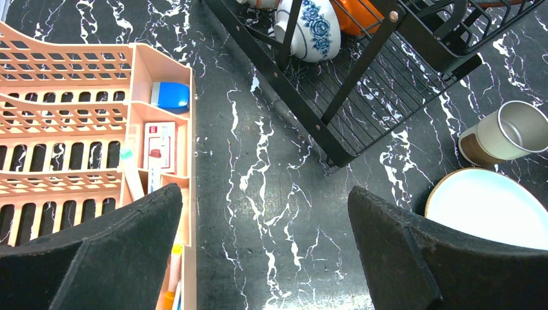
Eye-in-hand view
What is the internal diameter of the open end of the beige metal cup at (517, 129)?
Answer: 7.3 centimetres.
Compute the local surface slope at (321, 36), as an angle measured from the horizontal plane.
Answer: 64 degrees.
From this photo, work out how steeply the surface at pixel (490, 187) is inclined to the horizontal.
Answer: 21 degrees.
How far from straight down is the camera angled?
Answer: 21 degrees.
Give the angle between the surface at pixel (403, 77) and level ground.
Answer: 1 degree.
